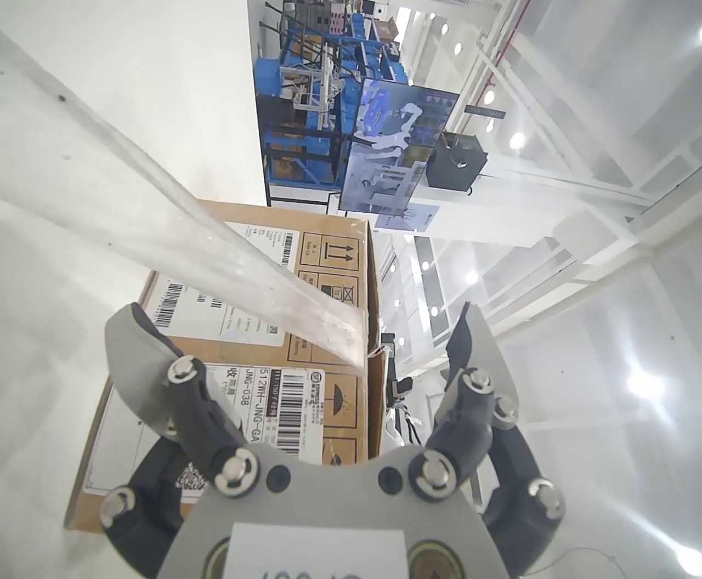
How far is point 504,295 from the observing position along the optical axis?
4639 mm

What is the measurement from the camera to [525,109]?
12.573ft

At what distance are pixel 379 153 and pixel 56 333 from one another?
2.88 m

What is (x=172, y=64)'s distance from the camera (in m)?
0.18

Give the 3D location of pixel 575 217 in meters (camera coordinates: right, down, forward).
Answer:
(3.584, -1.140, 3.725)

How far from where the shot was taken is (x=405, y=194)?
9.916 ft

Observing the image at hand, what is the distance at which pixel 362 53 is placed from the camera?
3857mm

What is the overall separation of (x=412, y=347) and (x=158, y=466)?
602.8cm

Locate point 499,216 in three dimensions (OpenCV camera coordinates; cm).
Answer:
(249.9, -117.8, 391.4)

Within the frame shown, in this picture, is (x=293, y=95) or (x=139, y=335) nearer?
(x=139, y=335)

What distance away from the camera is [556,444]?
3866 millimetres

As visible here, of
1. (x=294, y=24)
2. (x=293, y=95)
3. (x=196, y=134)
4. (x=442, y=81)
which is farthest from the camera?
(x=442, y=81)

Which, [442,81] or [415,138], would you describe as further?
[442,81]

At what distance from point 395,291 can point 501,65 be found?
178.21 inches

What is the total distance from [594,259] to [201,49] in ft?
16.46

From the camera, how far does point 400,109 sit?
2.23 m

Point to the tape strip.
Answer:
(181, 219)

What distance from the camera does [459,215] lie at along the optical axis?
396.9 centimetres
